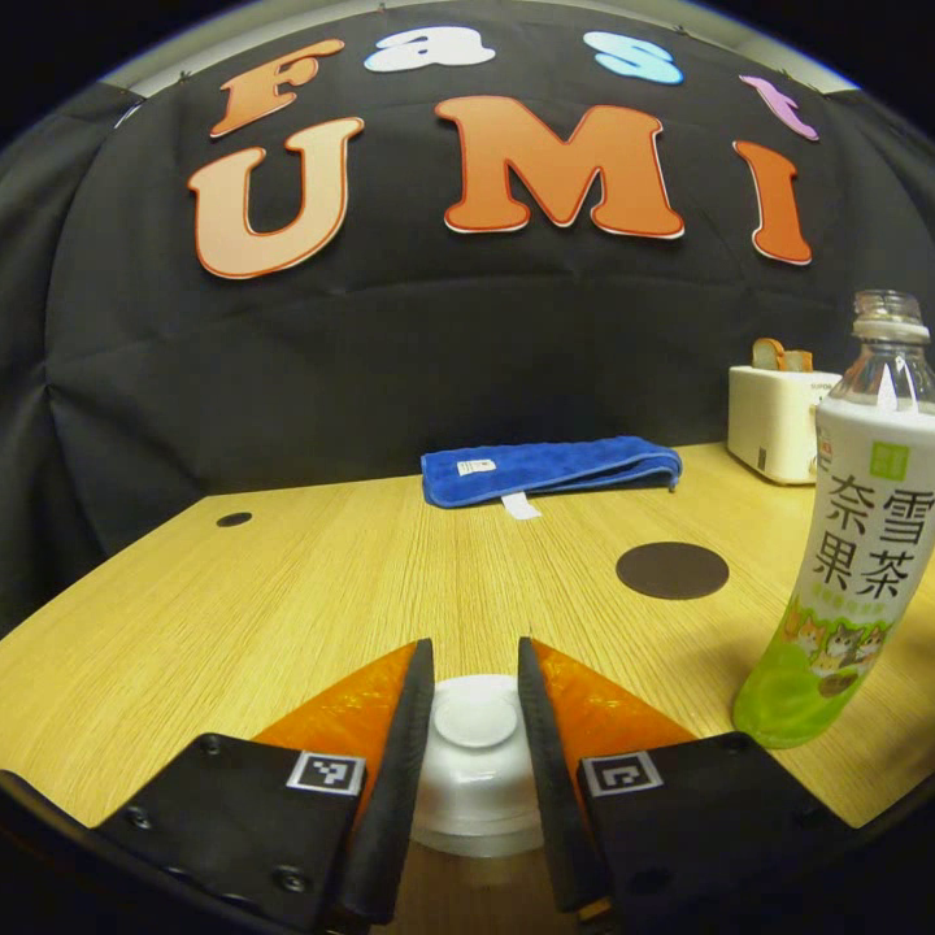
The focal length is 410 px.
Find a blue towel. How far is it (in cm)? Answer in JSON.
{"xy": [473, 475], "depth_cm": 55.3}
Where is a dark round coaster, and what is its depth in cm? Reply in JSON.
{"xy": [669, 569], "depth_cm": 30.4}
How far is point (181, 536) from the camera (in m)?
0.463
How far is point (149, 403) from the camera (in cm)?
52.1
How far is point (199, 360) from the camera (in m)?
0.520
